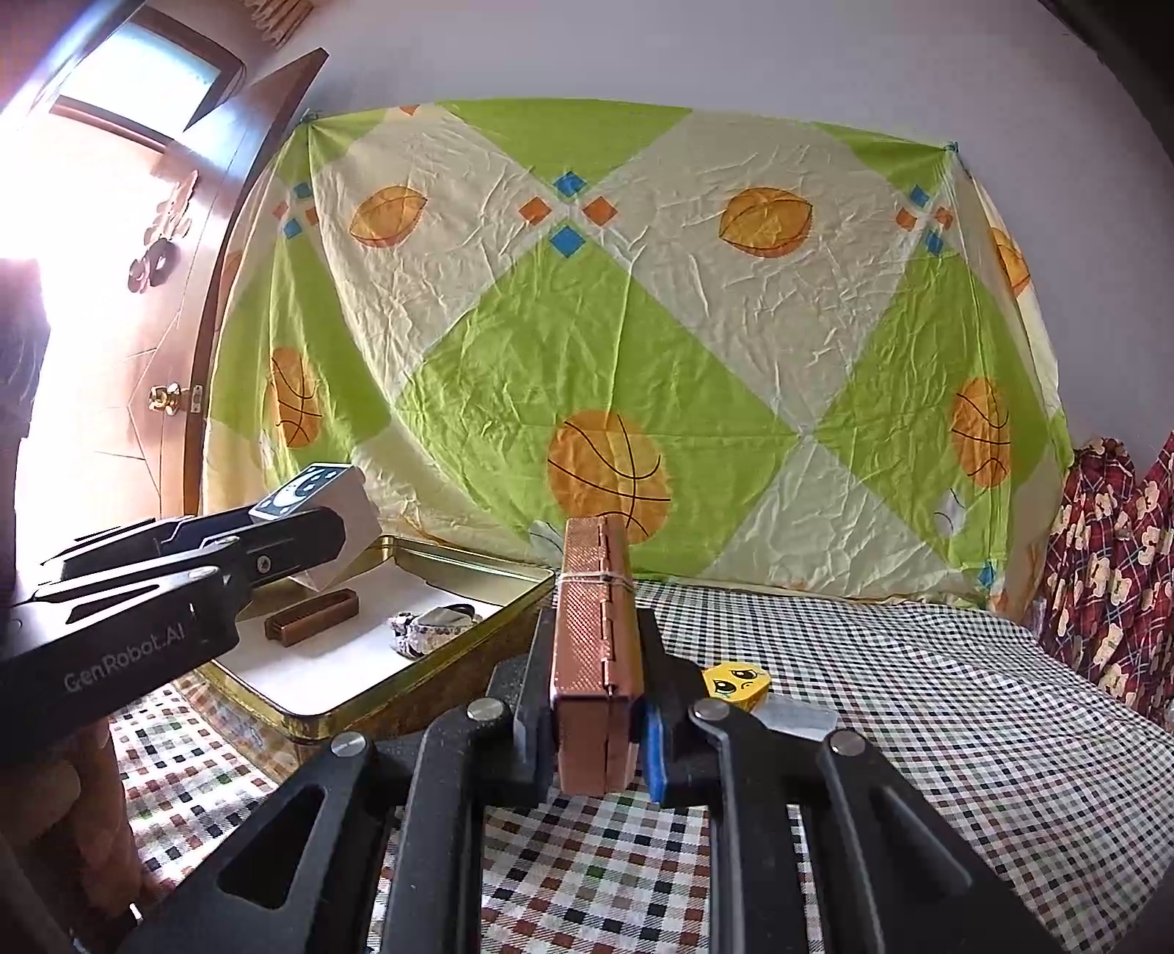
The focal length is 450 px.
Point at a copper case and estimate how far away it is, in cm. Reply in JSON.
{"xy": [596, 674], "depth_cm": 8.3}
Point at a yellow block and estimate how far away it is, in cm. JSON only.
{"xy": [739, 684], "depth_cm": 24.6}
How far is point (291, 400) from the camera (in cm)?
58.1
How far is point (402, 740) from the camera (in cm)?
7.1
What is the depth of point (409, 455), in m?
0.593
